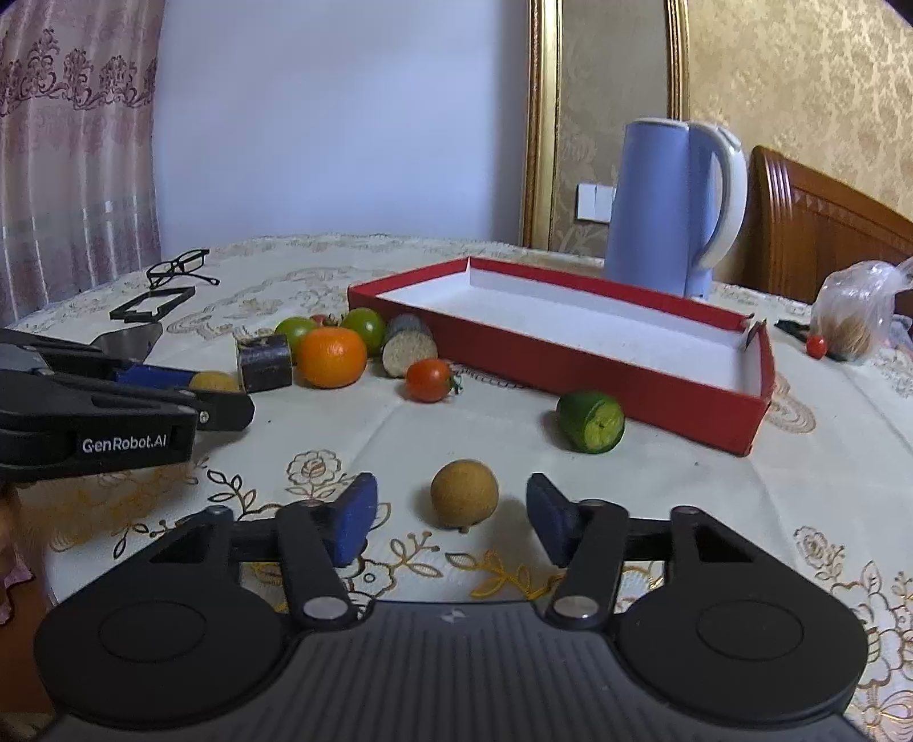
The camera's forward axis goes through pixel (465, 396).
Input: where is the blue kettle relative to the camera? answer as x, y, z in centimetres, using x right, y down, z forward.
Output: (24.9, -17.5, 42.7)
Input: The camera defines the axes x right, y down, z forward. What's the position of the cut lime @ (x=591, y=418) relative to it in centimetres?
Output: (6.8, 1.8, 19.9)
